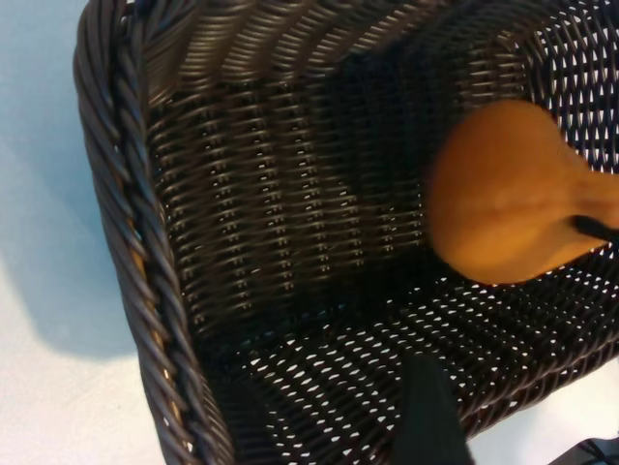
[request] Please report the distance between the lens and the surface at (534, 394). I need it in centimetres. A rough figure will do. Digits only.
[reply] 16
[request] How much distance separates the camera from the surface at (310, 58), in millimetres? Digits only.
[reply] 151
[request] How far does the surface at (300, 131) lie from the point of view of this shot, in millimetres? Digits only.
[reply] 159
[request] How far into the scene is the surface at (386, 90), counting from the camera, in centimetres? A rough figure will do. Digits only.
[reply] 17
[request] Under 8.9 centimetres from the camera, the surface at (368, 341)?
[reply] no
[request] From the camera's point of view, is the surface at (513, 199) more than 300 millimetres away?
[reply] no
